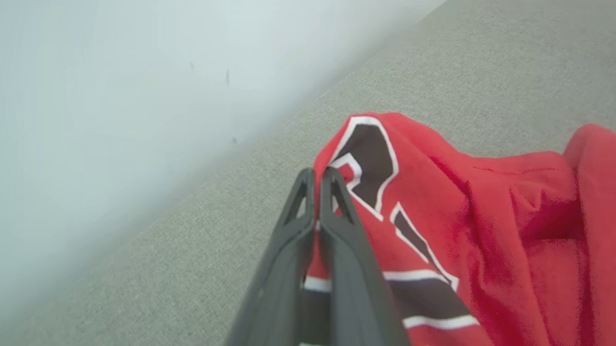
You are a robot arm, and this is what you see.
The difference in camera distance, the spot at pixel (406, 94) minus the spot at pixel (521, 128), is 0.062 meters.
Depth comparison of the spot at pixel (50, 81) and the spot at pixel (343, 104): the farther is the spot at pixel (343, 104).
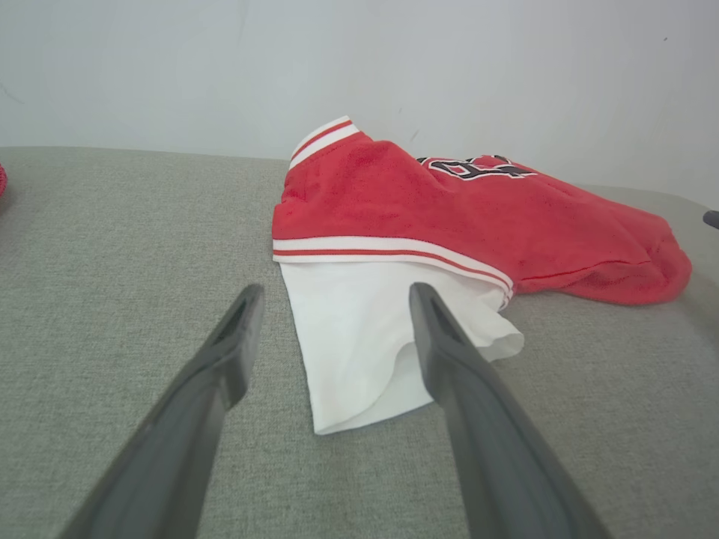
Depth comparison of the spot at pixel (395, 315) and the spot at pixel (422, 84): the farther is the spot at pixel (422, 84).
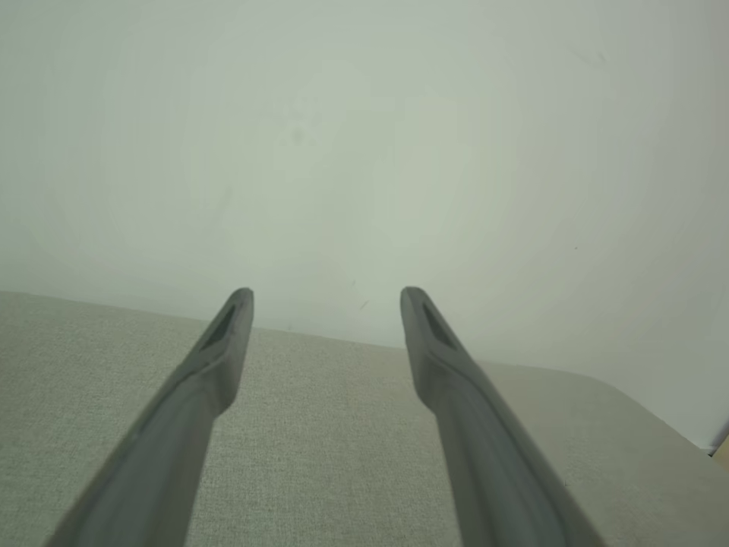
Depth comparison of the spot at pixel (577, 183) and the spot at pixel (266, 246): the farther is the spot at pixel (577, 183).
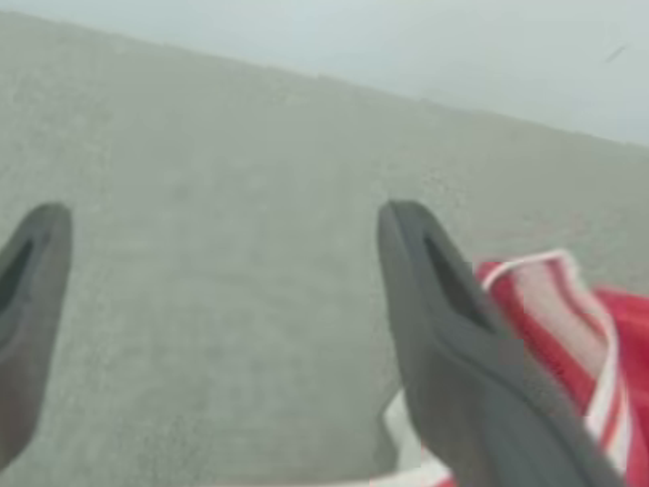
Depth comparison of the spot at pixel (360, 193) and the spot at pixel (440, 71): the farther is the spot at pixel (440, 71).
